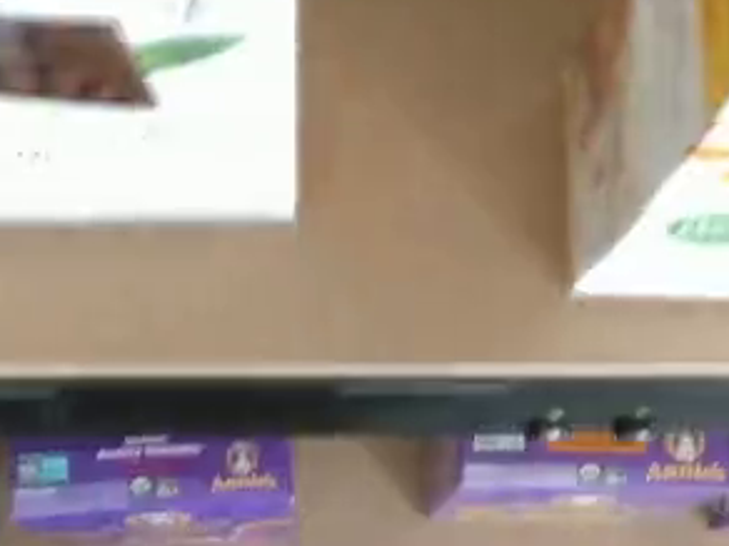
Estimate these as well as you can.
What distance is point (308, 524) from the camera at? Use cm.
94.4 centimetres
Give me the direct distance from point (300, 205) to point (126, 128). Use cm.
6.4 centimetres
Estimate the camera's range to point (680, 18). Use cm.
21.7 centimetres
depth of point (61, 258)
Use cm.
29.7 centimetres
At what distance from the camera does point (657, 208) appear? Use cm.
23.6 centimetres
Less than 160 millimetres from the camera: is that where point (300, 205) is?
No
